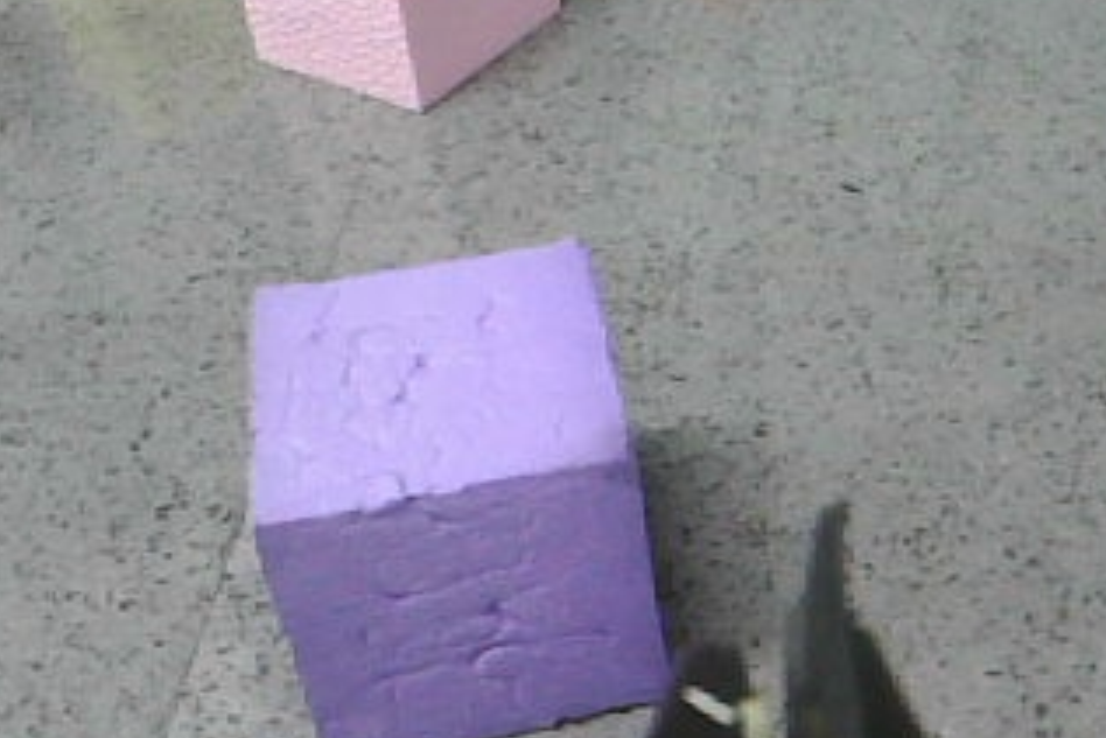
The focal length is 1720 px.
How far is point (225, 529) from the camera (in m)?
0.34
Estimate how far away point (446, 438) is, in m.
0.27
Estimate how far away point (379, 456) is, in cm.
26.6
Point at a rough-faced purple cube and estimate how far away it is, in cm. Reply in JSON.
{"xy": [449, 494], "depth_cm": 26.0}
